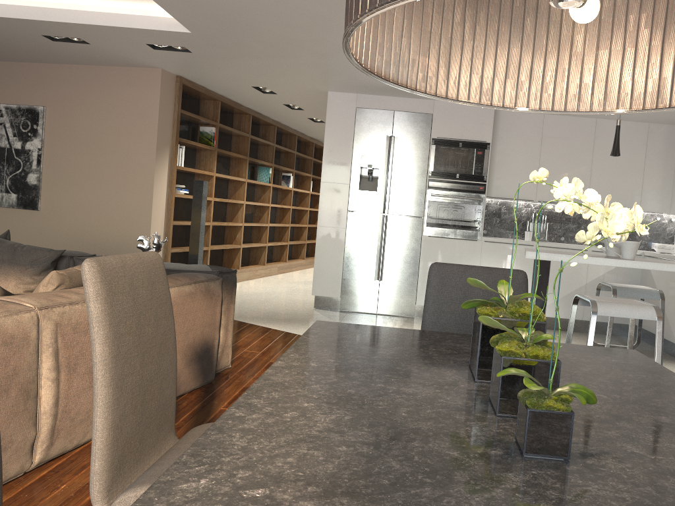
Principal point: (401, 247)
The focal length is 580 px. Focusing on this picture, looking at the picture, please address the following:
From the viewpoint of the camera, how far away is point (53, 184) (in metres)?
6.49

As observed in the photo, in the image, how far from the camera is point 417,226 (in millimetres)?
6661

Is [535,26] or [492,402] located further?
[492,402]

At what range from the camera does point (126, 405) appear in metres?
1.35

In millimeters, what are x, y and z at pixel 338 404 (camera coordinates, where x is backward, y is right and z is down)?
(-1073, -117, 292)

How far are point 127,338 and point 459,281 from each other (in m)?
1.17

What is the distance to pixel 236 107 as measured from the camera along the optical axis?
25.7 feet

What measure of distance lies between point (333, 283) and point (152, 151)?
95.6 inches

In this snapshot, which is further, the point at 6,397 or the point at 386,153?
the point at 386,153

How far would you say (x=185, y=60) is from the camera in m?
5.75

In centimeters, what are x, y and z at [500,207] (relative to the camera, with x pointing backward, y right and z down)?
(-720, 123, -49)

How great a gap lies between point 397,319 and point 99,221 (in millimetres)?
3471

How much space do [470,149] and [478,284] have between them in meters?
5.42

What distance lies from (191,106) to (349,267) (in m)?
2.92

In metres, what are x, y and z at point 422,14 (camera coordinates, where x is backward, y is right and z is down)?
(-0.87, 0.03, -0.35)

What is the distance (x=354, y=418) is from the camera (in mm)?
1008

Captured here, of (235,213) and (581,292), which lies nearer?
(581,292)

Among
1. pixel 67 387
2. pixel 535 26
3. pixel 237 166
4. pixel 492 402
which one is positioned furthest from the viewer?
pixel 237 166

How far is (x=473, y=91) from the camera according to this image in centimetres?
134

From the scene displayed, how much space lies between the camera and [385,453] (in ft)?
2.85

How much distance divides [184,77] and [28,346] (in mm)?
5085

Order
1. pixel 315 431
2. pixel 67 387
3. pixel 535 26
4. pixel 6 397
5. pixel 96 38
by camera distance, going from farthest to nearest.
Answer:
pixel 96 38 → pixel 67 387 → pixel 6 397 → pixel 315 431 → pixel 535 26

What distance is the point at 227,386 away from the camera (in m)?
3.56
